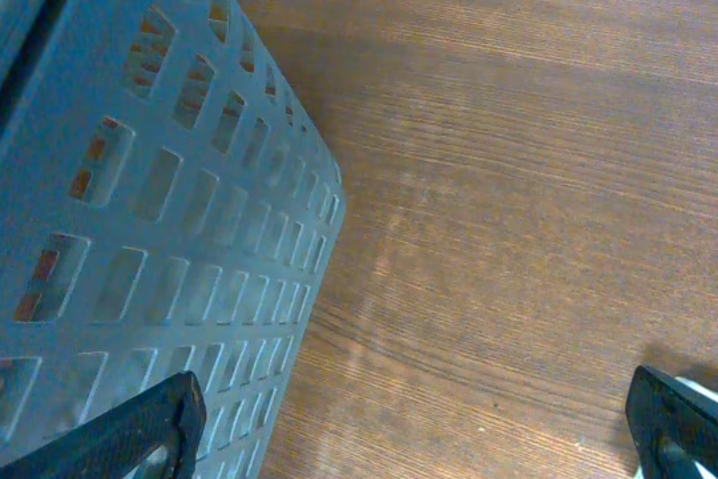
what sideways move puts the gripper in line with the grey slotted basket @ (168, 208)? (in centimeters) No need to be exact. Left: 9 cm.
The grey slotted basket — depth? (in centimeters) No need to be exact. Approx. 16 cm.
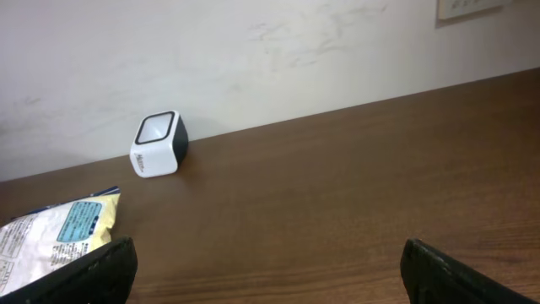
what sideways move puts the gripper in line with the snack bag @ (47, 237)? (in centimeters) No need to be exact. Left: 27 cm.
The snack bag — depth? (in centimeters) No need to be exact. Approx. 33 cm.
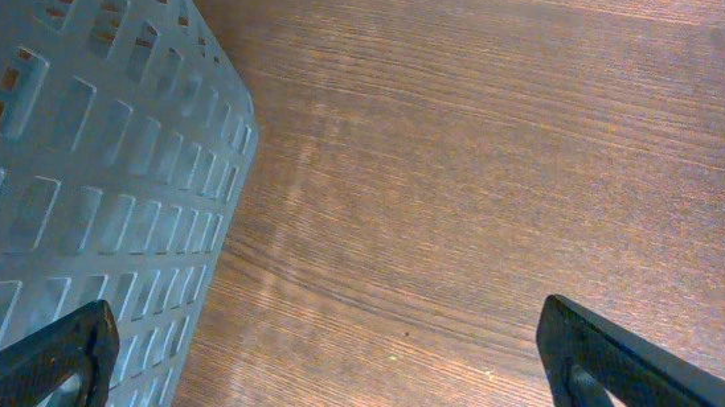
what sideways move puts the gripper in line with the grey slotted basket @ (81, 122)? (in centimeters) No need to be exact. Left: 9 cm.
The grey slotted basket — depth? (in centimeters) No need to be exact. Approx. 16 cm.
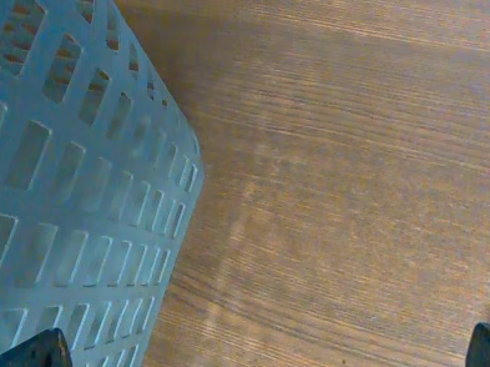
what sideways move puts the gripper in line with the grey slotted basket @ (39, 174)? (in centimeters) No need to be exact. Left: 9 cm.
The grey slotted basket — depth? (in centimeters) No need to be exact. Approx. 16 cm.
